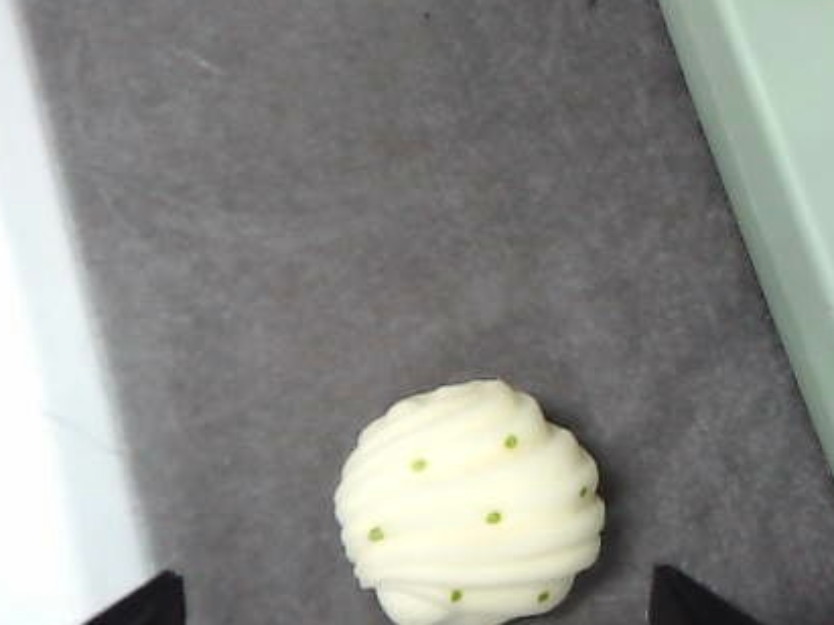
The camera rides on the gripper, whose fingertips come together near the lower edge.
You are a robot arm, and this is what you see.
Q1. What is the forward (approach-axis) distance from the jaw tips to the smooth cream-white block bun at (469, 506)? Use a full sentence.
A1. The gripper's remaining advance to be level with the smooth cream-white block bun at (469, 506) is 0.059 meters.

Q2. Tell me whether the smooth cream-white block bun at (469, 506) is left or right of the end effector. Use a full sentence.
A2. Compared with the jaws, the smooth cream-white block bun at (469, 506) is off to the right.

